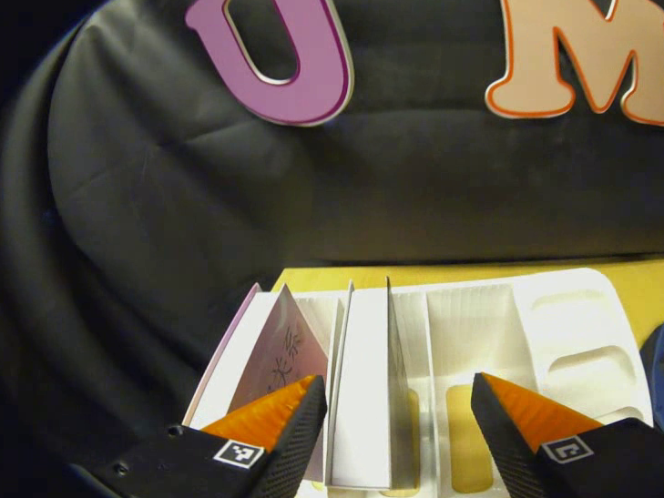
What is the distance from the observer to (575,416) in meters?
0.066

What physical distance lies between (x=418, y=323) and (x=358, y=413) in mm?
163

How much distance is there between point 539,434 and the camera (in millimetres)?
63

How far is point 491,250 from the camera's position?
16.24 inches

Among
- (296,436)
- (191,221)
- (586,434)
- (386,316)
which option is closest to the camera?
(586,434)

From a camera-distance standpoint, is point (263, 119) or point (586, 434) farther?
point (263, 119)

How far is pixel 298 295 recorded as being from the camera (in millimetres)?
282

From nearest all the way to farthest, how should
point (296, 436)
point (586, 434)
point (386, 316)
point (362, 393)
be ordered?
point (586, 434) < point (296, 436) < point (362, 393) < point (386, 316)

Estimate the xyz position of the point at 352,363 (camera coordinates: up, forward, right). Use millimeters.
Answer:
(-75, 157, 9)

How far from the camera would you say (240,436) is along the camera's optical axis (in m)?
0.086

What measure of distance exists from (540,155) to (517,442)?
0.356 m

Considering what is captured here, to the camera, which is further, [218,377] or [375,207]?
[375,207]

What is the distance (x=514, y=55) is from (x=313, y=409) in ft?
1.216

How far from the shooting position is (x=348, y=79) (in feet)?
0.882

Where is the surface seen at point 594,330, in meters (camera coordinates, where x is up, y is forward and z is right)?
(-0.083, 0.168, 0.224)

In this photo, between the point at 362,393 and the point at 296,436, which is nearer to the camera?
the point at 296,436

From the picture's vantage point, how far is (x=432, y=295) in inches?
9.87

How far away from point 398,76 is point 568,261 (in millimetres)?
451

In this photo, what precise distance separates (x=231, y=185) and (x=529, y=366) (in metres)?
0.451

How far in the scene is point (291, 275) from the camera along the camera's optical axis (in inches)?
21.93

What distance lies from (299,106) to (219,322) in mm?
512

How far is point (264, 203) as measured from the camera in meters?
0.432

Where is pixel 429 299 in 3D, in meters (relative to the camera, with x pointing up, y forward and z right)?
(-0.054, 0.254, 0.089)
